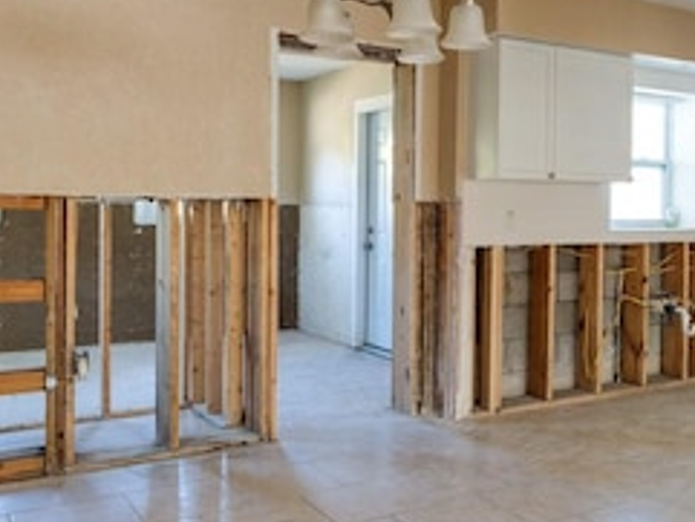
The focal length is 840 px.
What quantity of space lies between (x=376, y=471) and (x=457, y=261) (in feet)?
4.73

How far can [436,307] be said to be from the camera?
5.28 m

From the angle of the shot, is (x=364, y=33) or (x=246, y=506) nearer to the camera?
(x=246, y=506)

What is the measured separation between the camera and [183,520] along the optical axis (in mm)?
3736

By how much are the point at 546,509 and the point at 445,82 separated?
2709 millimetres

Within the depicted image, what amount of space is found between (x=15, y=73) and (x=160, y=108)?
0.66m

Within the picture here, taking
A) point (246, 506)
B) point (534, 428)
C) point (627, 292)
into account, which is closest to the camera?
point (246, 506)

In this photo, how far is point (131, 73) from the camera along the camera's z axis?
4521 mm

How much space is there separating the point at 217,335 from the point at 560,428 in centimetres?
216

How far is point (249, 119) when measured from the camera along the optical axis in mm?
4777

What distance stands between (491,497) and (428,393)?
1592 millimetres

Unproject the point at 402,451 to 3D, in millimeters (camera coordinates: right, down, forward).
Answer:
(323, 1014, 4586)

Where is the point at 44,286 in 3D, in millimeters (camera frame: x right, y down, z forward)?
(-1417, 116, 4448)

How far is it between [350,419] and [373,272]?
8.68ft

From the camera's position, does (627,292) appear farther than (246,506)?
Yes

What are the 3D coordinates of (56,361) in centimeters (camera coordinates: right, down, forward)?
(-137, 48, 447)

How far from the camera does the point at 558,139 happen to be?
16.5 ft

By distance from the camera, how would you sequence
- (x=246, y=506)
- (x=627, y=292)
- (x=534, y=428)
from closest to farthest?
1. (x=246, y=506)
2. (x=534, y=428)
3. (x=627, y=292)

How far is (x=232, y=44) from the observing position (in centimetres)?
472

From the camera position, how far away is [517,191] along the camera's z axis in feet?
17.1

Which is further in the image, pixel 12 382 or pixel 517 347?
pixel 517 347

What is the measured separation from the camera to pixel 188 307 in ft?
17.1

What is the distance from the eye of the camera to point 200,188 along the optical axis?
4733 mm
